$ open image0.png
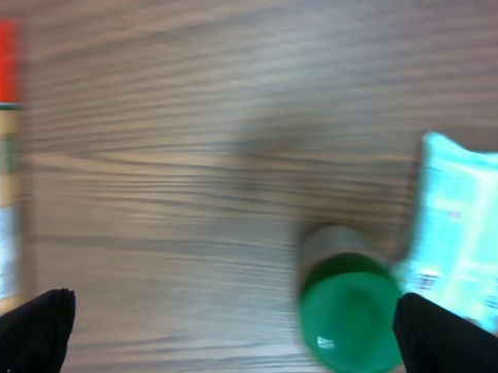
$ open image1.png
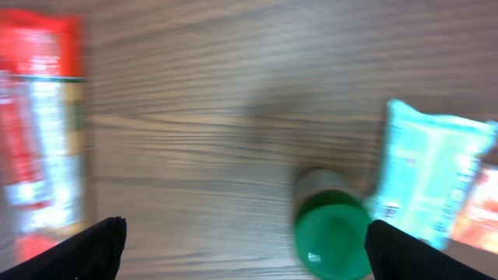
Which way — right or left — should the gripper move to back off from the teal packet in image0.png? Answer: Left.
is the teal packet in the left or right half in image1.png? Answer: Right.
